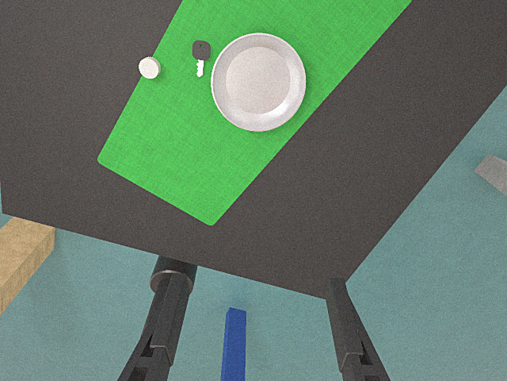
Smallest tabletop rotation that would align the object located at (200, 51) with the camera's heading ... 11 deg
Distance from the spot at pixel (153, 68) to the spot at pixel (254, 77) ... 0.136 metres
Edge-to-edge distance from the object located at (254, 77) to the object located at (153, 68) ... 0.072 metres
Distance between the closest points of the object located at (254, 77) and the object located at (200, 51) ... 0.017 metres
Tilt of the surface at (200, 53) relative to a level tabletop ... 0 deg
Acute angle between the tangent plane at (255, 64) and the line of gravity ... 90 deg
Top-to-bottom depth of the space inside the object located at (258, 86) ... 0.022 metres
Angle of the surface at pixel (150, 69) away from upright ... 90 deg
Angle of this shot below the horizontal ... 58 deg
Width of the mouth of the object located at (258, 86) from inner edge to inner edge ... 0.122 metres
